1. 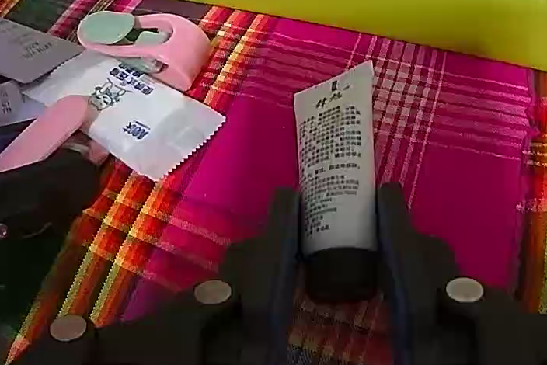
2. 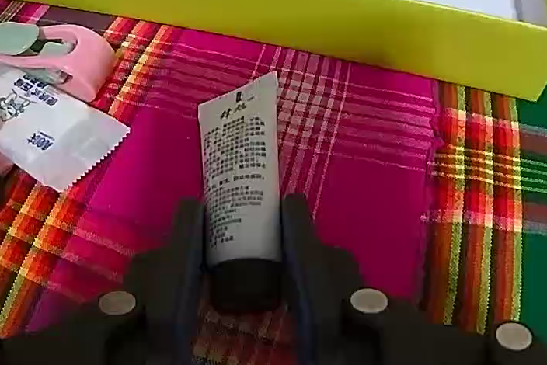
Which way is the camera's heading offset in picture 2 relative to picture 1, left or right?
right

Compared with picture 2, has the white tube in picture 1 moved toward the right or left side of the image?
right

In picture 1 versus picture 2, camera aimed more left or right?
left

